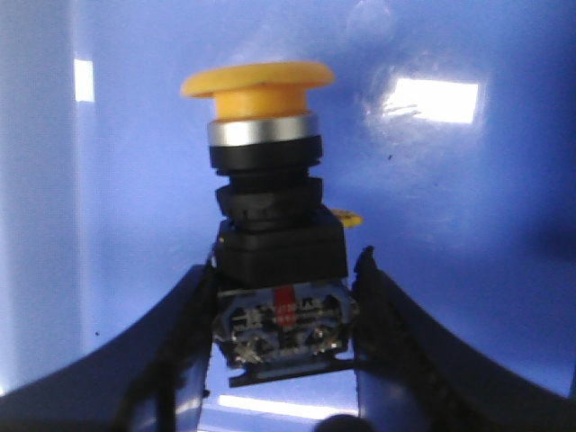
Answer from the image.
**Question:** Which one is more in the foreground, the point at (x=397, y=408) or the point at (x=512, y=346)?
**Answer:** The point at (x=397, y=408), I think.

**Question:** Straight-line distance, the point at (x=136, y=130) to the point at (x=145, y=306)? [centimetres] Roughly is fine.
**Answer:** Roughly 7 cm in a straight line.

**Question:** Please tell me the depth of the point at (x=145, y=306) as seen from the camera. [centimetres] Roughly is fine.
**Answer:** Depth: 19 cm.

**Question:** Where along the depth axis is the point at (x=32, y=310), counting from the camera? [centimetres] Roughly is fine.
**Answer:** 16 cm, roughly.

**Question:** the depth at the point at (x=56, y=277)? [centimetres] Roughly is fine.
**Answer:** Approximately 17 cm.

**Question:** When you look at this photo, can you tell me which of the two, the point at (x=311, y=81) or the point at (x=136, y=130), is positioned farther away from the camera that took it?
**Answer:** My answer is the point at (x=136, y=130).

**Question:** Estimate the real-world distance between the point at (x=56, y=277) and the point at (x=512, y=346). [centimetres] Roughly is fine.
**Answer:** 18 cm or so.

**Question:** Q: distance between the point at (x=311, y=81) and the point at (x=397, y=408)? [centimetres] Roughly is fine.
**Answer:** Straight line: 7 cm.

